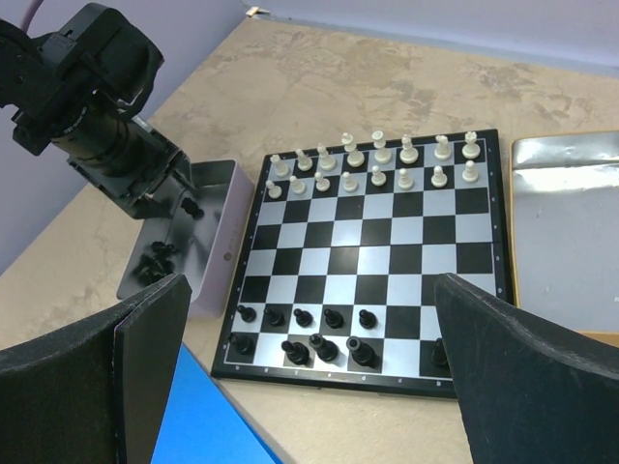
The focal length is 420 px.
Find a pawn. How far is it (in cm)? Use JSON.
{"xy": [439, 178], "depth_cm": 43.5}
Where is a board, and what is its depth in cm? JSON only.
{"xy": [348, 251], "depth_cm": 43.5}
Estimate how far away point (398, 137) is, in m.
0.512
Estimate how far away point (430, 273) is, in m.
0.394
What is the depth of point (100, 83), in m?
0.347
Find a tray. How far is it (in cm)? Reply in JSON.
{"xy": [602, 260], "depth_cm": 36.4}
